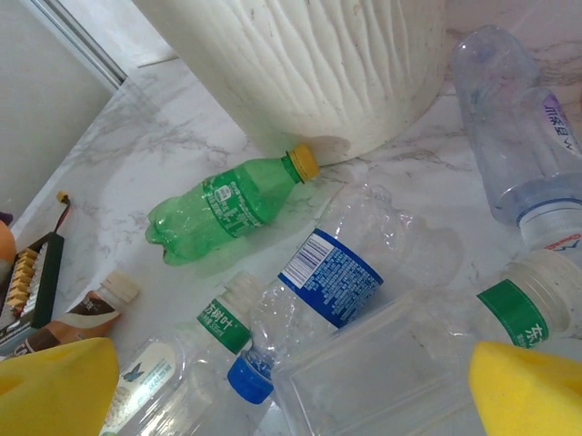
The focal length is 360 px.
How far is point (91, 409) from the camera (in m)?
0.08
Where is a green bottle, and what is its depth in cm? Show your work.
Position in the image: (233, 202)
Opposite edges: (155, 243), (315, 160)
Apparent size = sqrt((315 - 155)^2 + (243 - 160)^2) = 180 px
Real size: about 15.4 cm
Distance = focal length * real size / apparent size = 360 * 15.4 / 180 = 30.8 cm
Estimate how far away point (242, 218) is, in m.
0.30
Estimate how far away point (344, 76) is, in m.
0.26
